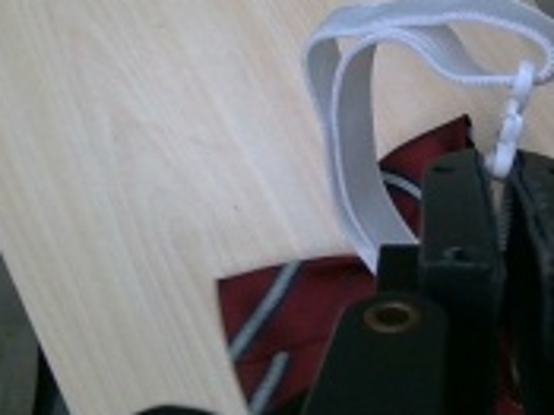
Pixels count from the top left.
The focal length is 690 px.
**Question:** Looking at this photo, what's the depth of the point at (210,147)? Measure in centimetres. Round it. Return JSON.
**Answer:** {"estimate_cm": 28}

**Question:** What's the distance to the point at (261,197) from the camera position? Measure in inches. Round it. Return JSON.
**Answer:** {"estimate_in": 10}

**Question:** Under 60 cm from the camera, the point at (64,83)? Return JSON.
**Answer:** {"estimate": true}

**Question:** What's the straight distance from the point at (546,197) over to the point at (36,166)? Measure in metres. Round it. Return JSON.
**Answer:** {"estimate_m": 0.25}

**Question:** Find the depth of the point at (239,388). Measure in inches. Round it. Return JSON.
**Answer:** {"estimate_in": 10}

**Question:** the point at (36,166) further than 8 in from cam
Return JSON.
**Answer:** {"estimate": true}

